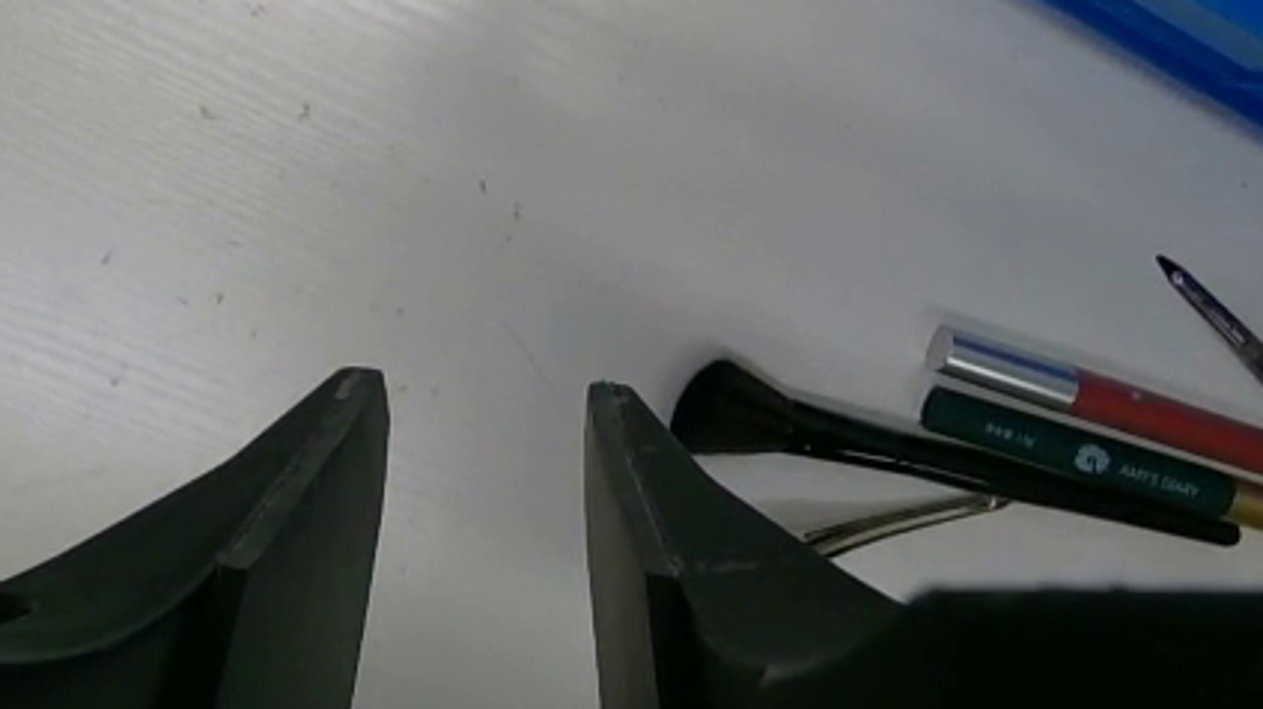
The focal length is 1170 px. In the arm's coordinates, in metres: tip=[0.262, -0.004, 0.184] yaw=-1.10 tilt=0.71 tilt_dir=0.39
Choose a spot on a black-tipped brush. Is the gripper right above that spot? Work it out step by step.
Black-tipped brush: at (749, 409)
Going straight down, the gripper lands at: (465, 221)
Offset right in the image ≈ 0.079 m
Offset up in the image ≈ -0.052 m
Image right, in the arm's axes = (cos(yaw), sin(yaw)) = (cos(-1.10), sin(-1.10)) = (0.454, -0.891)
Image up, in the arm's axes = (-sin(yaw), cos(yaw)) = (0.891, 0.454)
Move = offset right × image right + offset up × image up = 0.079 × (0.454, -0.891) + (-0.052) × (0.891, 0.454) = (-0.010, -0.094) m
New position = tip + move = (0.262, -0.004) + (-0.010, -0.094) = (0.252, -0.098) m
Length of the move = √((-0.010)² + (-0.094)²) = 0.095 m
Lined up (within 0.02 m)? 0.095 ≥ 0.02, so no
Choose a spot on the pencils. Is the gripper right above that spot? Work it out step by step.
Pencils: at (1076, 460)
Going straight down, the gripper lands at: (465, 221)
Offset right in the image ≈ 0.173 m
Offset up in the image ≈ -0.067 m
Image right, in the arm's axes = (cos(yaw), sin(yaw)) = (cos(-1.10), sin(-1.10)) = (0.454, -0.891)
Image up, in the arm's axes = (-sin(yaw), cos(yaw)) = (0.891, 0.454)
Move = offset right × image right + offset up × image up = 0.173 × (0.454, -0.891) + (-0.067) × (0.891, 0.454) = (0.019, -0.185) m
New position = tip + move = (0.262, -0.004) + (0.019, -0.185) = (0.281, -0.189) m
Length of the move = √(0.019² + (-0.185)²) = 0.186 m
Lined up (within 0.02 m)? 0.186 ≥ 0.02, so no
